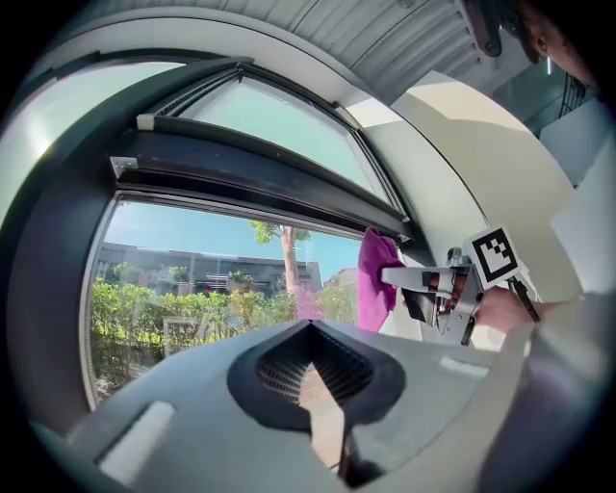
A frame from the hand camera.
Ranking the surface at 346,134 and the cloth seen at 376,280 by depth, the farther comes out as the surface at 346,134.
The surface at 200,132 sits 16.3 cm from the camera.
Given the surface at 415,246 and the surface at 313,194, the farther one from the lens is the surface at 415,246.
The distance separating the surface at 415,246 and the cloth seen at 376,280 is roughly 49.1 cm.
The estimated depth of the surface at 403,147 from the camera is 62.4 cm.
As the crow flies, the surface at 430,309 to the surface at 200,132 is 44.4 cm.
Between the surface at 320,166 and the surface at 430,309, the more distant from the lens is the surface at 320,166.
